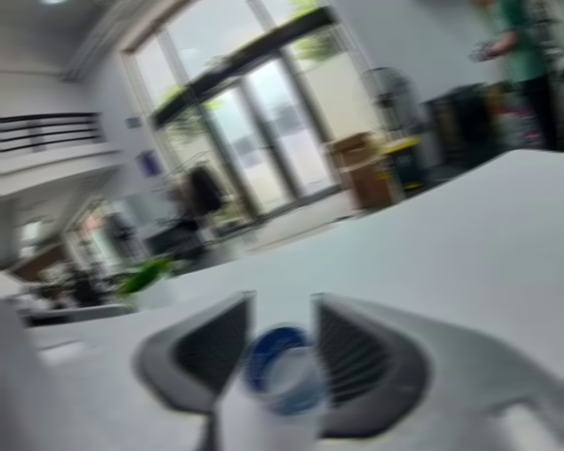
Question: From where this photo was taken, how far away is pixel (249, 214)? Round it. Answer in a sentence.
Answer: Relative to the camera, pixel (249, 214) sits at a depth of 3.2 metres.

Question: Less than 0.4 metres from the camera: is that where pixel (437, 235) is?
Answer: Yes

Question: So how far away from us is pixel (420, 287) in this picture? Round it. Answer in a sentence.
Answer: Pixel (420, 287) sits 0.2 metres from the camera.

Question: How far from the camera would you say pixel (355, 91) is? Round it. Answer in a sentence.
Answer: In this image, the depth of pixel (355, 91) is roughly 2.2 metres.

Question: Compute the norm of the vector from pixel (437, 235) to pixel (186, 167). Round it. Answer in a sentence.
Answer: The actual distance between pixel (437, 235) and pixel (186, 167) is close to 3.2 metres.

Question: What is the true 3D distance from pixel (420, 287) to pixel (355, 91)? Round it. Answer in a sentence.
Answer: Pixel (355, 91) lies at a distance from pixel (420, 287) of about 2.9 metres.

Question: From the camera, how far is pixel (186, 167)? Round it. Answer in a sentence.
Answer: In this image, the depth of pixel (186, 167) is roughly 2.8 metres.

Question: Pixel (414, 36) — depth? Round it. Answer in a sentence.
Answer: As far as I can tell, pixel (414, 36) is 1.5 metres from the camera.

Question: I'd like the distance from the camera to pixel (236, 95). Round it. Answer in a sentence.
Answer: As far as I can tell, pixel (236, 95) is 2.5 metres from the camera.

